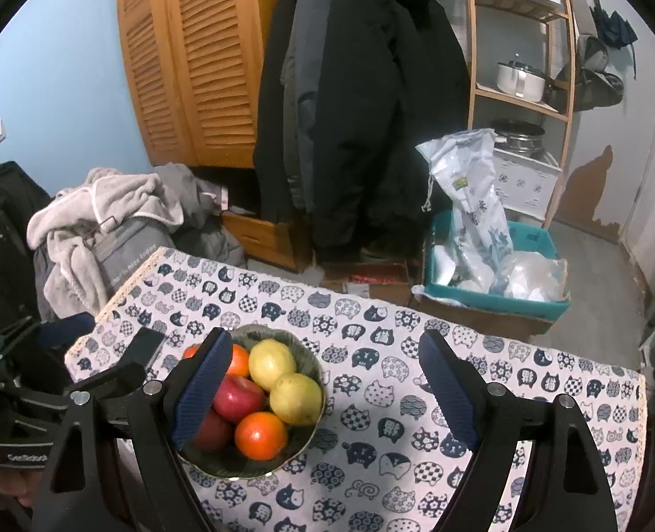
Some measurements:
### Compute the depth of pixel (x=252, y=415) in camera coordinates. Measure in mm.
292 mm.

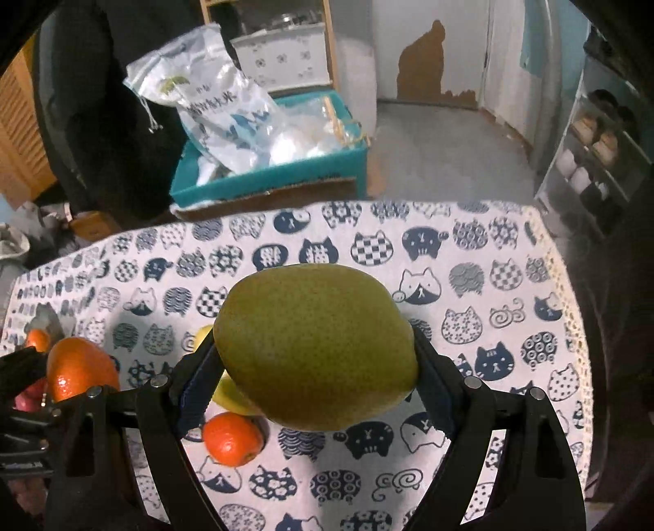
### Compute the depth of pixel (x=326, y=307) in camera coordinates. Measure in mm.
78 mm.

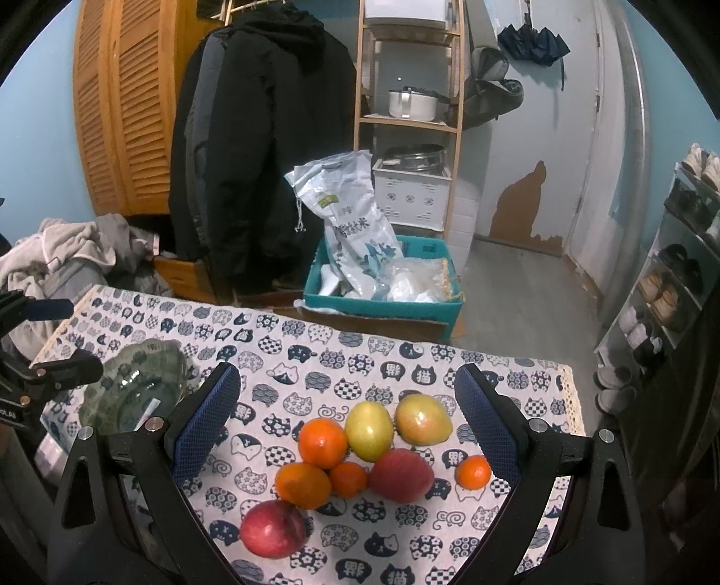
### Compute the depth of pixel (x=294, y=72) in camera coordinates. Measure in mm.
541 mm.

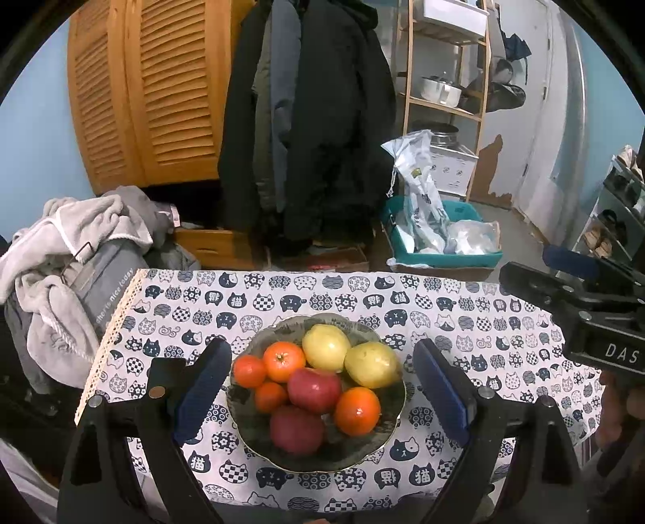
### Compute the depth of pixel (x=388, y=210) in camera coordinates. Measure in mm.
696 mm.

